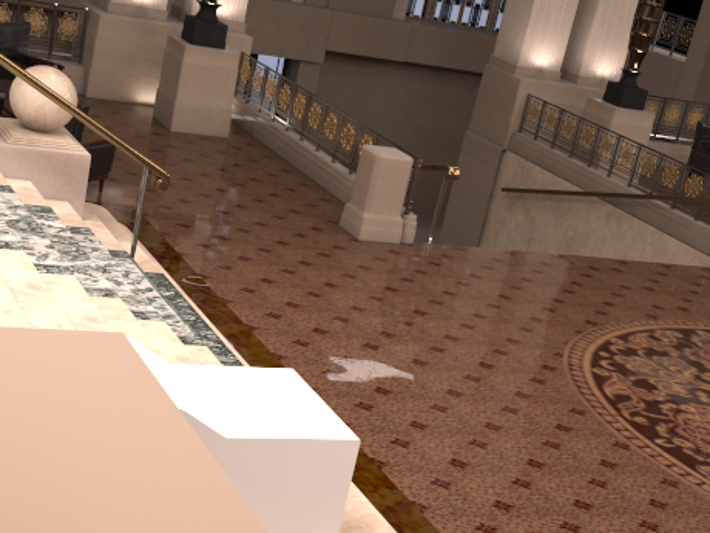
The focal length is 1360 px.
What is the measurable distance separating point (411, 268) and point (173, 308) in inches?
148

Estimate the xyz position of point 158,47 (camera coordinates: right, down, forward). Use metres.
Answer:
(-2.36, -2.60, 16.66)

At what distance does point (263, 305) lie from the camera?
34.0ft

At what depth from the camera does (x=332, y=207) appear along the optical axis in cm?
1381

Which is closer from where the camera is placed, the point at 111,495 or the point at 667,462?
the point at 111,495

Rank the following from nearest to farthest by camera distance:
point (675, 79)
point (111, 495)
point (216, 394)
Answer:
1. point (111, 495)
2. point (216, 394)
3. point (675, 79)

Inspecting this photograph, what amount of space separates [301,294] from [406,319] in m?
0.85

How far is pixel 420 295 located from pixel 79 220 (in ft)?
10.1

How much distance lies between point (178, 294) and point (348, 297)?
5.87 ft

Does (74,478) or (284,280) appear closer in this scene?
(74,478)

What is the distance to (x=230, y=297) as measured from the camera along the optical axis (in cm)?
1038

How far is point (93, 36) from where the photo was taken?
53.8ft

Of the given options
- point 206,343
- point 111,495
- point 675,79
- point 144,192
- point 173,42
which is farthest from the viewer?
point 675,79

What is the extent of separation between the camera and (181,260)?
11.0 m

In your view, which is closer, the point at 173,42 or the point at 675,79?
the point at 173,42

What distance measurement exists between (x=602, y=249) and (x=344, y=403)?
29.3 ft

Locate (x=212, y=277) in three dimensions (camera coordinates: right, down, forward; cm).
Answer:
(-113, 9, 1077)

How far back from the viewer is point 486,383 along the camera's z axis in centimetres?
975

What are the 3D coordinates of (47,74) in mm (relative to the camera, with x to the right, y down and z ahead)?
(-2276, -1399, 10218)

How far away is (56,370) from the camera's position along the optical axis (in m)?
5.77

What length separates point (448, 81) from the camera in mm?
26932

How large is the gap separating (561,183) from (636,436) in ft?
29.2

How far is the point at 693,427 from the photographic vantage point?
387 inches
